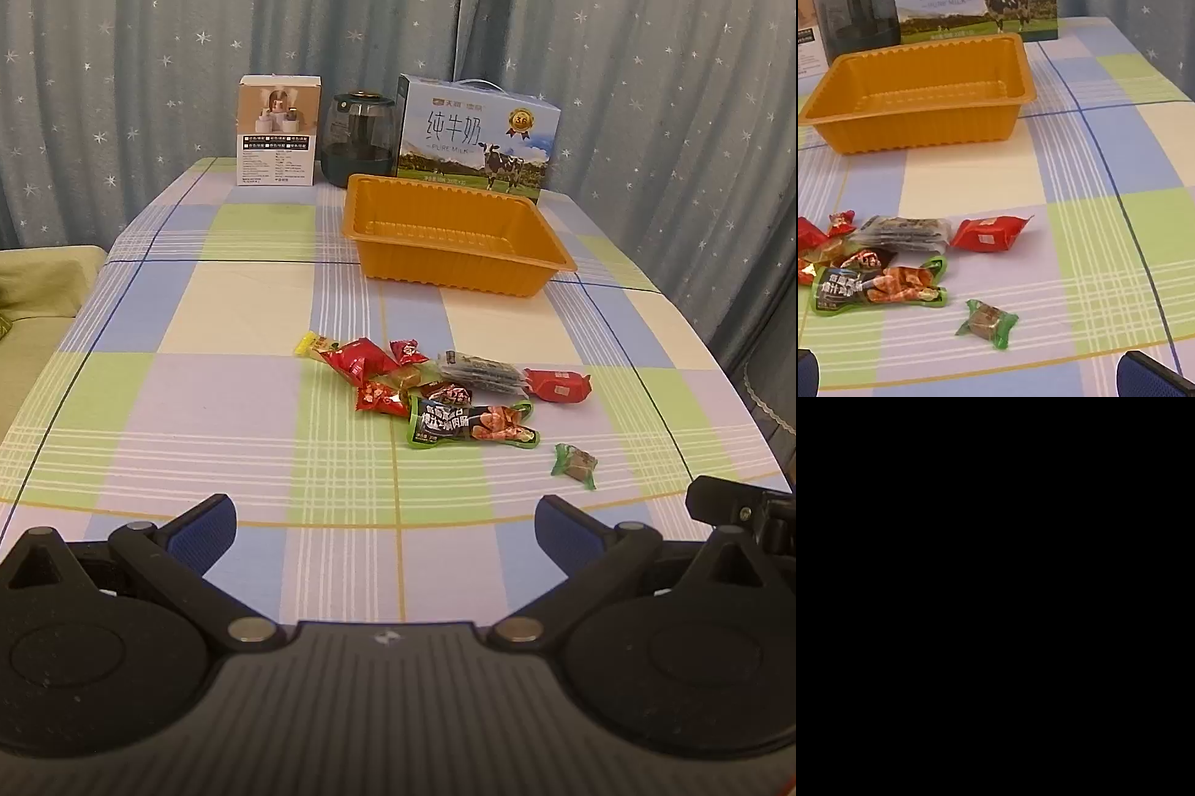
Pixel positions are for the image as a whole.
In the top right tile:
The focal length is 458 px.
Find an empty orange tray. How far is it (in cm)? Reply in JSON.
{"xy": [823, 131], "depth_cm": 50.6}
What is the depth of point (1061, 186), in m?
0.454
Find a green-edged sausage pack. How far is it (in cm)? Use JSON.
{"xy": [878, 290], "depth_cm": 35.8}
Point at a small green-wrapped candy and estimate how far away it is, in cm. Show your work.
Position in the image: (989, 322)
Edge pixels: (967, 317), (1009, 332)
Span in pixels = √((1009 - 967)² + (332 - 317)²) = 45 px
Real span ≈ 3.3 cm
Depth = focal length · real span / span in pixels = 458 · 3.3 / 45 = 33.6 cm
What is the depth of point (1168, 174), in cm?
44.8
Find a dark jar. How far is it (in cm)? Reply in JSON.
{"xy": [863, 9], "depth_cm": 69.2}
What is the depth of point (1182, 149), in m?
0.478
